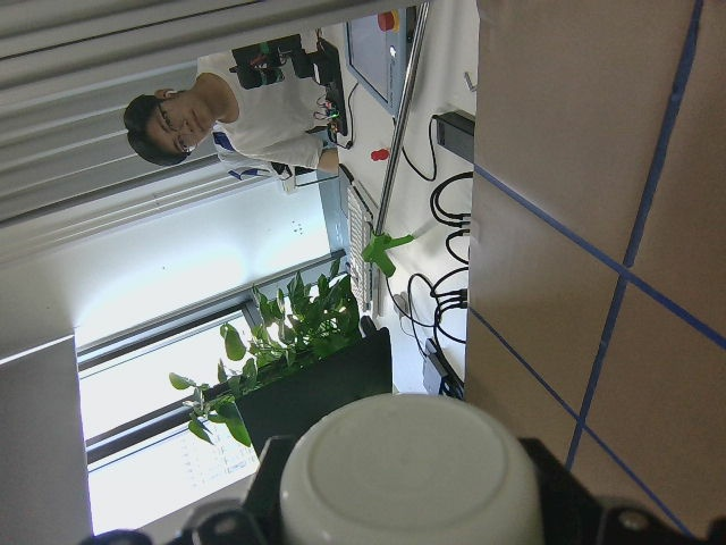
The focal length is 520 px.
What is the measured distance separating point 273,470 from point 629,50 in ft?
1.360

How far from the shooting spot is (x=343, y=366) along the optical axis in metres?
1.005

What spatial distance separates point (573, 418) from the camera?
66.6cm

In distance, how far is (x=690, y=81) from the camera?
0.368 meters

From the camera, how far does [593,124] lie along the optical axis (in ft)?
1.511

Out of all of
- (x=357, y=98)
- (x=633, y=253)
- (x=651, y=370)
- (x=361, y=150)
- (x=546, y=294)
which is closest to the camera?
(x=633, y=253)

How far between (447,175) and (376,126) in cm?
24.5

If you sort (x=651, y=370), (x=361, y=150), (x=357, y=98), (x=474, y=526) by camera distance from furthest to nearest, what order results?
1. (x=361, y=150)
2. (x=357, y=98)
3. (x=651, y=370)
4. (x=474, y=526)

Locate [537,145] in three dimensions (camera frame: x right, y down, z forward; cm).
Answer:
(17.2, -12.7, 53.8)

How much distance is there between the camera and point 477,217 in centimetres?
69.5

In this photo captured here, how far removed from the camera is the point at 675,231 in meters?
0.425

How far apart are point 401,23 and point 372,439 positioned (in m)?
0.756

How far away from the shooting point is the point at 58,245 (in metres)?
3.243

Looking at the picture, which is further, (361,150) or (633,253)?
(361,150)

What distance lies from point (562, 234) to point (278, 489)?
491mm

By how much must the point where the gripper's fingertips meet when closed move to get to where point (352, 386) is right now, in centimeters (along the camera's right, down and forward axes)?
(-4.5, 17.6, 89.7)

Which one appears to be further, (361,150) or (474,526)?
(361,150)

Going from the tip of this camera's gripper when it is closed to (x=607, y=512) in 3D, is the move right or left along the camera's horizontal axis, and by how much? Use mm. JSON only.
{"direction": "right", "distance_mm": 39}

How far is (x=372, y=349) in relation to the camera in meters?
1.027

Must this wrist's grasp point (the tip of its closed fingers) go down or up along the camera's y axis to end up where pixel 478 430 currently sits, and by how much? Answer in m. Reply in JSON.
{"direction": "up", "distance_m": 0.021}

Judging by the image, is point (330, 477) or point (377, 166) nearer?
point (330, 477)

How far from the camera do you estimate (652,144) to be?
0.414 metres

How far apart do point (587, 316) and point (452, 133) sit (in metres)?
0.336

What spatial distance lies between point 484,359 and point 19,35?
0.705 meters

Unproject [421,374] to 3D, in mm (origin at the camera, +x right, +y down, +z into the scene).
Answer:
(130, 261, 1308)

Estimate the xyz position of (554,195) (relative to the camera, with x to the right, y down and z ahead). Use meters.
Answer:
(0.191, -0.076, 0.542)

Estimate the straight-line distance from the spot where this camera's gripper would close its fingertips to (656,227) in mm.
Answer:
376
